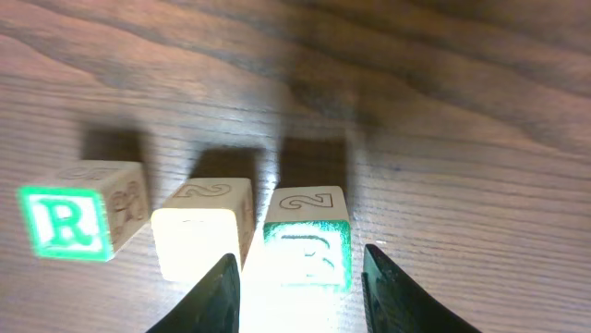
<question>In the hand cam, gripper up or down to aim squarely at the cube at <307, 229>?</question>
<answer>up</answer>
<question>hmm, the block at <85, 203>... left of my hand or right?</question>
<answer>left</answer>
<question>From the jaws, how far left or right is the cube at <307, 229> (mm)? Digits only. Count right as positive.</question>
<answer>5</answer>
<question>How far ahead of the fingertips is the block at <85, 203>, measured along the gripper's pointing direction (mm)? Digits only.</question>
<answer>17</answer>
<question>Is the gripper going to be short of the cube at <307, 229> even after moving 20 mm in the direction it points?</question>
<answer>No</answer>
